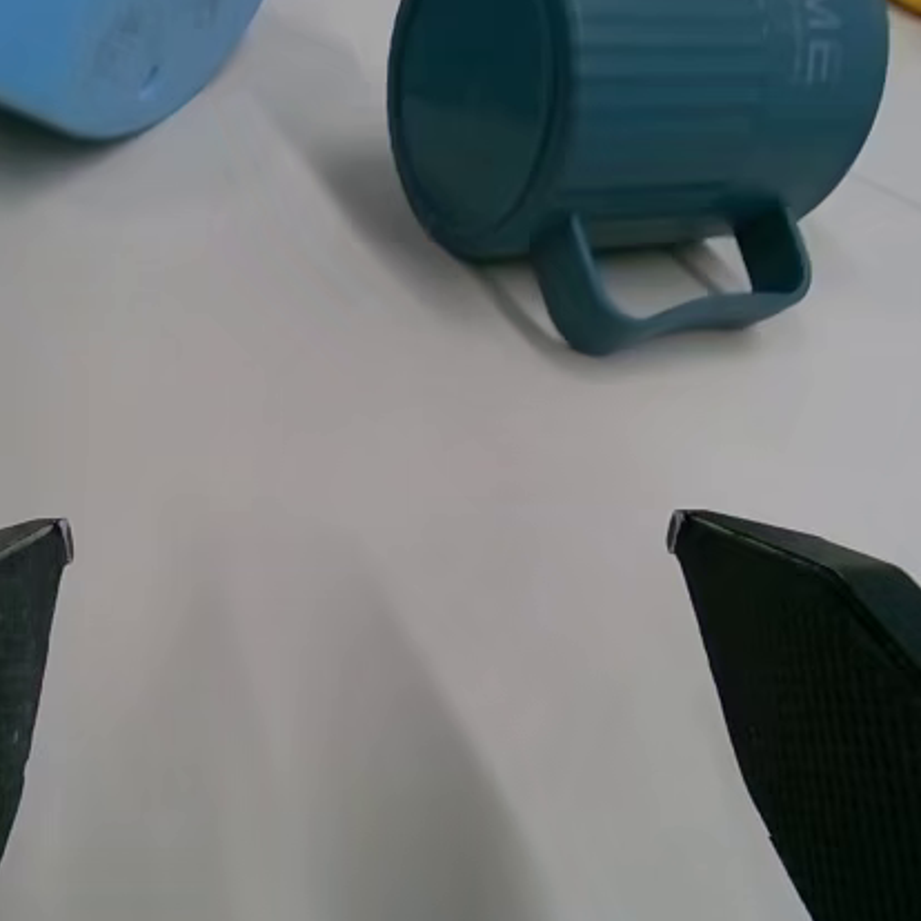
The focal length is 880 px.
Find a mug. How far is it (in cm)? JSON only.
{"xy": [586, 107], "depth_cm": 18.8}
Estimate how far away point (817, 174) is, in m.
0.23
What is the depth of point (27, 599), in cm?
9.0
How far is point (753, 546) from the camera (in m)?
0.09
